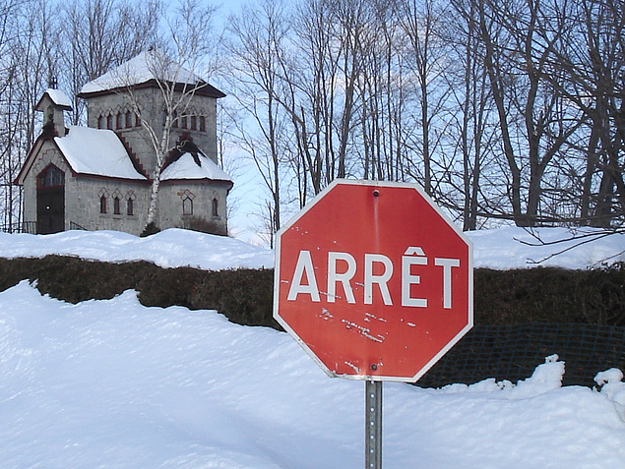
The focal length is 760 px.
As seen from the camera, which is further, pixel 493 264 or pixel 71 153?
pixel 71 153

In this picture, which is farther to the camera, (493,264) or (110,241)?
(110,241)

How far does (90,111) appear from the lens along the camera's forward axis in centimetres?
4383

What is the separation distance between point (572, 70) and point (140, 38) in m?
49.6

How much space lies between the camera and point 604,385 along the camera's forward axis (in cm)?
688

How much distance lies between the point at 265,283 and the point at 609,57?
219 inches

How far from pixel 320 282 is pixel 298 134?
109 ft

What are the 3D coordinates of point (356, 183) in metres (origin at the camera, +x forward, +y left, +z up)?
(3.53, -0.21, 0.24)

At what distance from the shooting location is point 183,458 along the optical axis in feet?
21.5

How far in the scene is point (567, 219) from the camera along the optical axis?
6260mm

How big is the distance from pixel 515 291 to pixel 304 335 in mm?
5252

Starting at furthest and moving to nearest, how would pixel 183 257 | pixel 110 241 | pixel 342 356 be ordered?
pixel 110 241 → pixel 183 257 → pixel 342 356

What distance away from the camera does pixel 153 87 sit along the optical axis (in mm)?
41074

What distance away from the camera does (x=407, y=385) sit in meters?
8.16

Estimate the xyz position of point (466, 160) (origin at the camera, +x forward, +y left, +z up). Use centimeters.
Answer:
(727, -147, 71)

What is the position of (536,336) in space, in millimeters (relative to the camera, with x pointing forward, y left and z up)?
(7720, -2288, -1044)

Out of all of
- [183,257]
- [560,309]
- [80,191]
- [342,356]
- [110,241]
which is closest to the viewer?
[342,356]

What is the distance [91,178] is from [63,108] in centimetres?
422

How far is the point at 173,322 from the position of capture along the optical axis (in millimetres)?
11290

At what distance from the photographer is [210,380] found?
9.09m

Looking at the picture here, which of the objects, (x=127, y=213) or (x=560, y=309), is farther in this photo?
(x=127, y=213)

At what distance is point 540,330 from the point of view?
775cm

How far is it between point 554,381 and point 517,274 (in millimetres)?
1397
